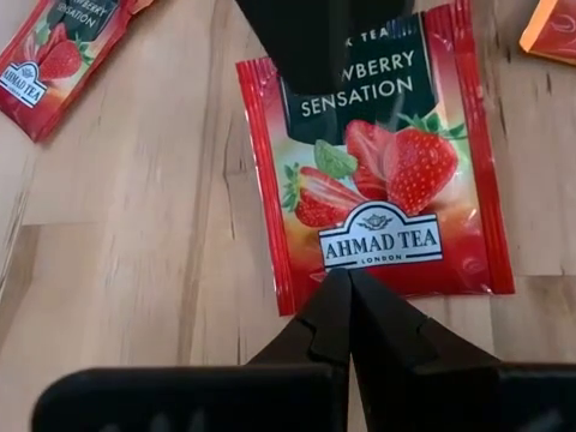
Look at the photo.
Please compute the straight-line distance between the surface at (x=19, y=25) and the surface at (x=483, y=340). Report lengths in centimeters. Digits only.
25.7
Looking at this photo, is the surface at (x=150, y=119) or the surface at (x=355, y=235) farther from where the picture was taken?
surface at (x=150, y=119)
Along the viewing direction, how far away is the surface at (x=71, y=316)? Report lengths in centimeters. Digits only.
14.4
What's farther from the viewpoint: the surface at (x=19, y=25) or the surface at (x=343, y=108)?
surface at (x=19, y=25)
How far does the surface at (x=234, y=335) lie from the point of view of this shot? Report lengths in centimeters. Digits only.
12.1
How far into the scene is the surface at (x=483, y=340), counting from the camera? Report lengths in centimeters. Digits only.
9.7
